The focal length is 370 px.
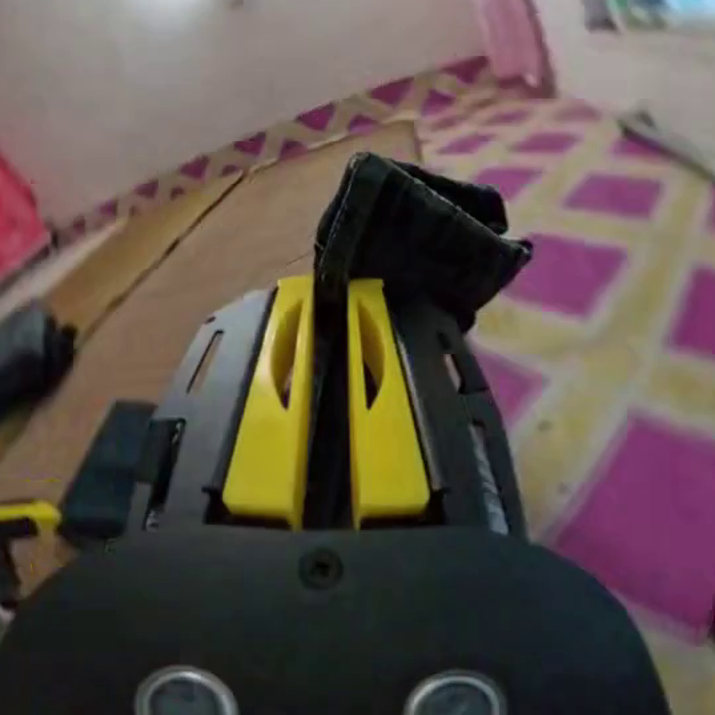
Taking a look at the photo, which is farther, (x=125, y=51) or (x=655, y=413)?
(x=125, y=51)

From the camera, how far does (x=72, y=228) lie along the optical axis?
1886mm

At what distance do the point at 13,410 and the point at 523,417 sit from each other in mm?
928

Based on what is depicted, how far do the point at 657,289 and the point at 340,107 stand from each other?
150.8 centimetres

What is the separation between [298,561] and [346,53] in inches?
68.53

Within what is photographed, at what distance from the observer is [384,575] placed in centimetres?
5.0

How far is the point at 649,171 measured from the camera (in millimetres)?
524

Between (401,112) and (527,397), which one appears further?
(401,112)

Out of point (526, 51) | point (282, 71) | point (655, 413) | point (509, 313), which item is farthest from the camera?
point (282, 71)

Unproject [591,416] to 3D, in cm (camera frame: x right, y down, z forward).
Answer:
(21.2, 6.1, 30.9)

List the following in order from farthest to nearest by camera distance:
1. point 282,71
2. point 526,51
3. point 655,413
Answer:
point 282,71 → point 526,51 → point 655,413

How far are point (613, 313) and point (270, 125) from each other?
163.7 centimetres

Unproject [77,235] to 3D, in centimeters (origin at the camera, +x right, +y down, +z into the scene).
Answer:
(-182.9, -72.3, 193.2)

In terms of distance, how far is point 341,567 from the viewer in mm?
51

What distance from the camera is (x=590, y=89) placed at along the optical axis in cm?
78.2

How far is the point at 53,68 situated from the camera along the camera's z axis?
1195 millimetres

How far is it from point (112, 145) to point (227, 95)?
2.485ft

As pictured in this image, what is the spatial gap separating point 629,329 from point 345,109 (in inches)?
60.05

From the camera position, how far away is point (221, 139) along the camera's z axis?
151.3cm

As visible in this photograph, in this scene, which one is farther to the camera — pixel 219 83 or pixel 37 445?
pixel 219 83

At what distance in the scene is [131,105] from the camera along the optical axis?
1.383 metres

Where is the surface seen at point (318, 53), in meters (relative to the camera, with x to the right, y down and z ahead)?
(-0.148, -1.264, 1.232)

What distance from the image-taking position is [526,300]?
1.433 feet
